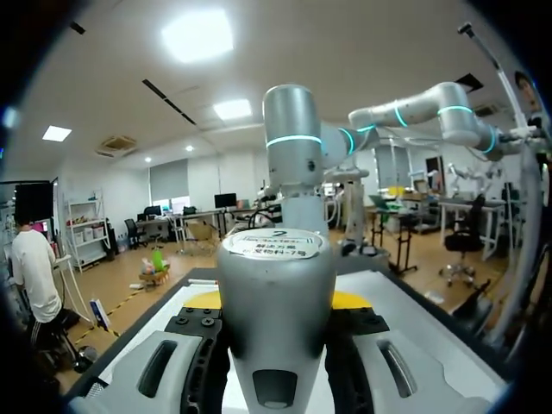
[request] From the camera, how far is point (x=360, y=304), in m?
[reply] 0.08 meters
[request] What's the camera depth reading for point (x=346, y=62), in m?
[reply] 1.62 meters
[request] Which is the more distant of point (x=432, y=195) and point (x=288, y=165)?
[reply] point (x=432, y=195)
